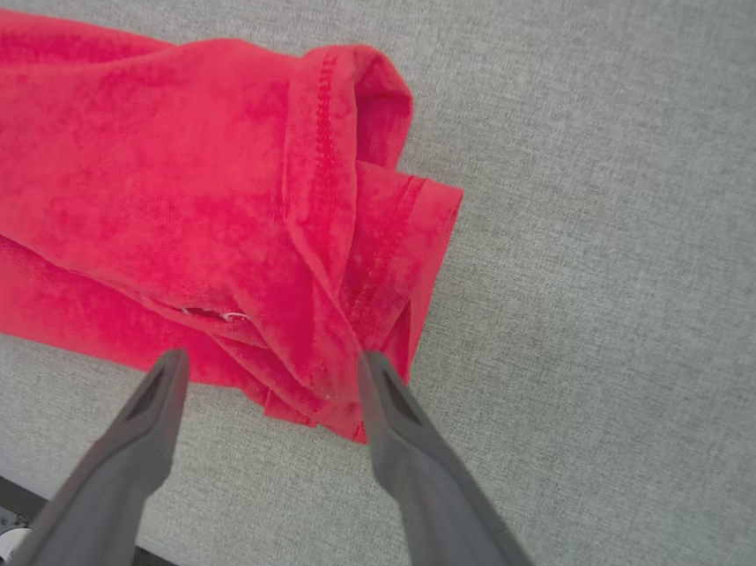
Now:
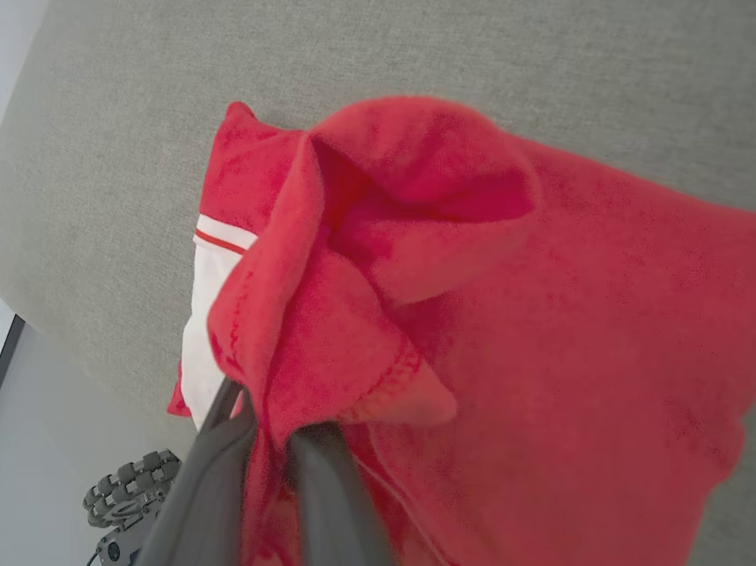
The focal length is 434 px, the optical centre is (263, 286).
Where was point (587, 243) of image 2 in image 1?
[111, 49]
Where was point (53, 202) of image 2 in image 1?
out of view
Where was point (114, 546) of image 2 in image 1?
out of view
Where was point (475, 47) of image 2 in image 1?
out of view
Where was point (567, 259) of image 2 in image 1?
[94, 63]
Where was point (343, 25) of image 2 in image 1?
out of view
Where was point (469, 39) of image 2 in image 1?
out of view
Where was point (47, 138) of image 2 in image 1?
out of view
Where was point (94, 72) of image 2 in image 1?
out of view
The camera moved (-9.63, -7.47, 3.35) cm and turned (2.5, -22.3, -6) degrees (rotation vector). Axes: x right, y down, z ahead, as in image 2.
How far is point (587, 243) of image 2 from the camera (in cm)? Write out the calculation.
Match in image 1: (111, 49)
Lens distortion: small
Corrected for the turn = (111, 49) rotated by (-2.5, 22.3, 6) degrees = (309, 78)
Parallax in x = 309 - 587 = -278 px
Pixels from centre = 309 - 263 = 46 px
Depth = (focal length * move right - pixels from centre * move ahead) / parallax = (434 * (-9.63) - 46 * 3.35) / (-278) = (-4179.42 - 154.1) / (-278) = -4333.52 / (-278) = 15.6 cm
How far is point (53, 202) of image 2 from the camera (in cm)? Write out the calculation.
Match in image 1: out of view, so can't triangulate
Depth by eye ~ 39.3 cm
